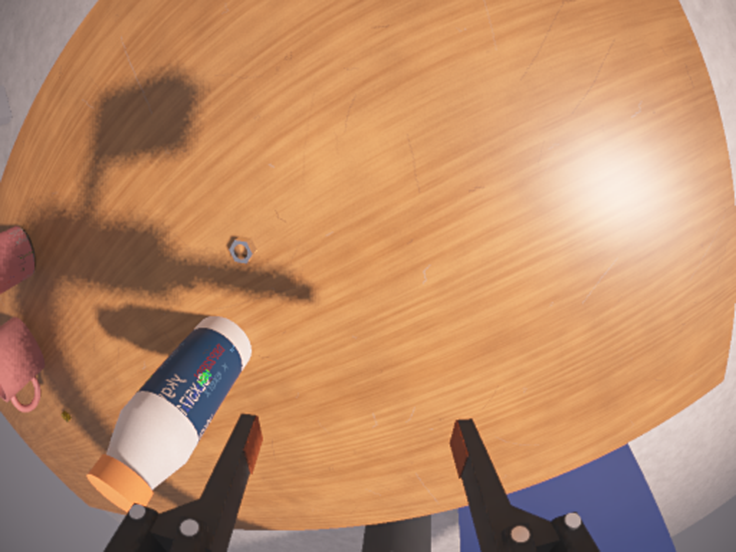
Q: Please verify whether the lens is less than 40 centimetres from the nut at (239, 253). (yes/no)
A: Yes.
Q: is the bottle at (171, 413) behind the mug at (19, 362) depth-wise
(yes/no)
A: No.
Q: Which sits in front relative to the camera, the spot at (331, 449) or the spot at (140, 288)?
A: The spot at (140, 288).
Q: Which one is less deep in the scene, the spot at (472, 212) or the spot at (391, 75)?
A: The spot at (391, 75).
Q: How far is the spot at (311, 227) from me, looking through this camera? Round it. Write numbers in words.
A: Seventeen centimetres.
